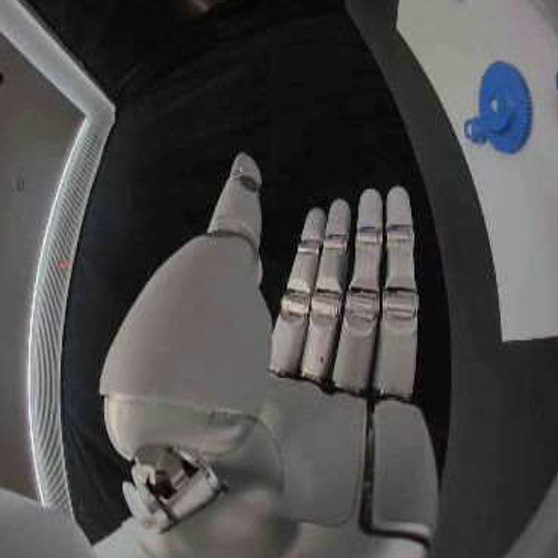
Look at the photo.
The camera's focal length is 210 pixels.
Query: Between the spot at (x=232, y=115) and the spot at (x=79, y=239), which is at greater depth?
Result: The spot at (x=79, y=239).
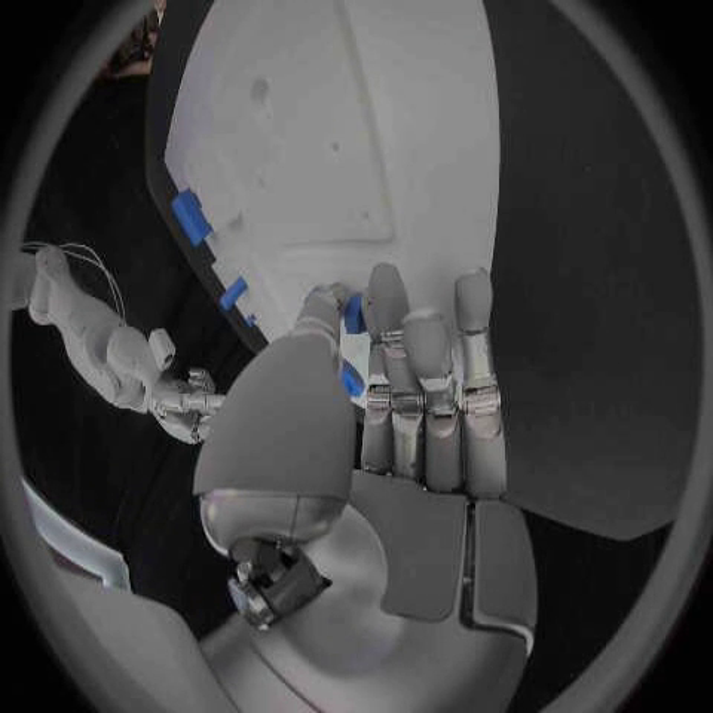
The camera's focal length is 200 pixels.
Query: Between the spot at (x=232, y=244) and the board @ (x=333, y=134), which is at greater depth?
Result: The spot at (x=232, y=244).
